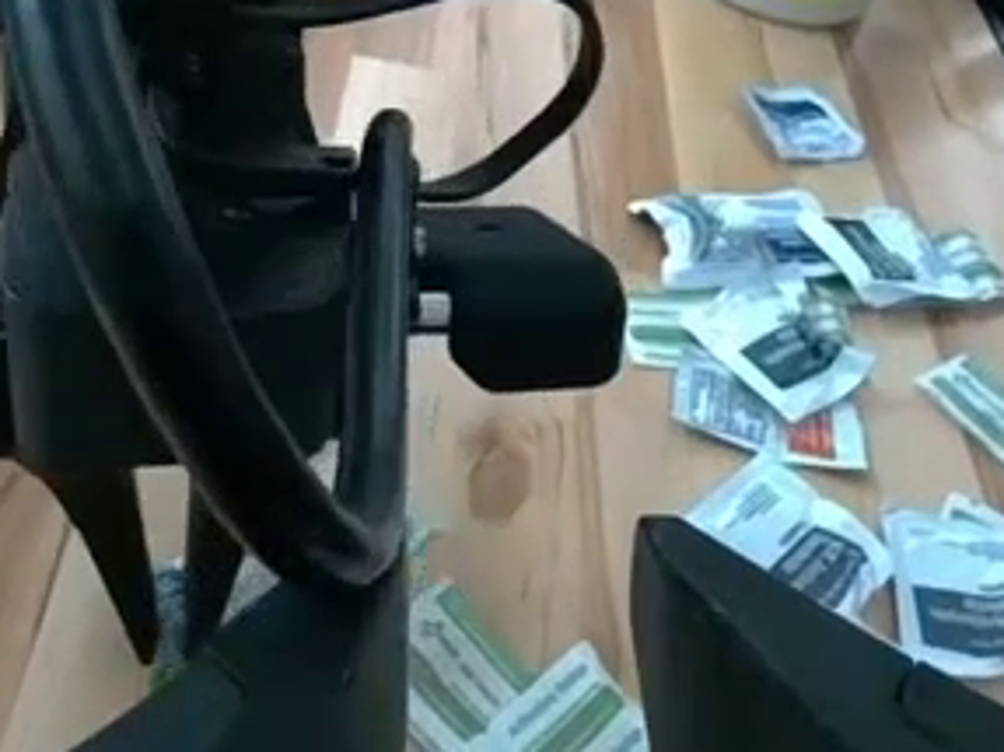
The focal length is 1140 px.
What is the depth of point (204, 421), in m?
0.07
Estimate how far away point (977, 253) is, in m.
0.43
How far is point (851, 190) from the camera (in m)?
0.45
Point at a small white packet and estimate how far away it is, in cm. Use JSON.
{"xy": [771, 327], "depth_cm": 37.4}
